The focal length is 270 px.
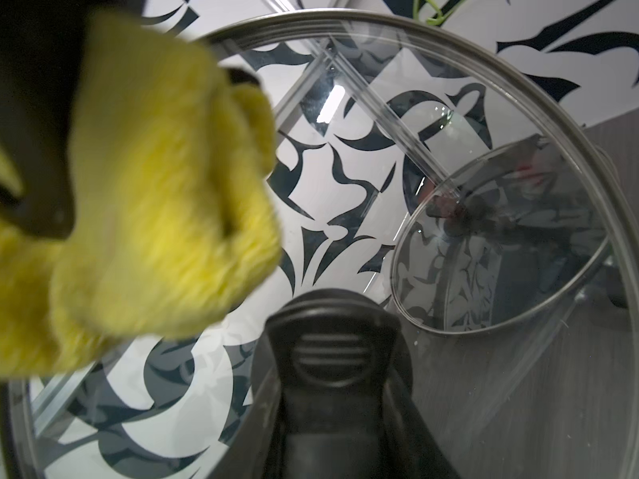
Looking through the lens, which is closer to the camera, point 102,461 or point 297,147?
point 102,461

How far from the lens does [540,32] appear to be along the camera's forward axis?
0.393 meters

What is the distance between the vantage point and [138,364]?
16.69 inches

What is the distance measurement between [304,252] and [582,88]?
0.545 m

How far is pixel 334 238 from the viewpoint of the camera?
0.597 metres

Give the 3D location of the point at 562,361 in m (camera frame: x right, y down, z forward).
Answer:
(0.262, 0.123, 0.284)

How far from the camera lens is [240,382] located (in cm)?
47.9

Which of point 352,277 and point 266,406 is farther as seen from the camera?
point 352,277

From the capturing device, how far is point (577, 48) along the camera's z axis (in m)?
0.385

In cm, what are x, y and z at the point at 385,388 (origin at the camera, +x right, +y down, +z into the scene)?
(1.9, 4.0, 7.7)

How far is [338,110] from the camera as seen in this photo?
2.128ft

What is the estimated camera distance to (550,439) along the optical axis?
0.259 m

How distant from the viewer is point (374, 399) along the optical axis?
0.075m

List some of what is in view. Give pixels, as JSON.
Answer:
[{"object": "glass pot lid", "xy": [351, 165]}, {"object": "yellow cloth", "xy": [164, 207]}]

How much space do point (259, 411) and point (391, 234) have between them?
2.031ft

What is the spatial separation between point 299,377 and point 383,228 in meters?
0.604

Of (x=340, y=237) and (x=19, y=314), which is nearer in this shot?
(x=19, y=314)

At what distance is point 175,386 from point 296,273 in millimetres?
265
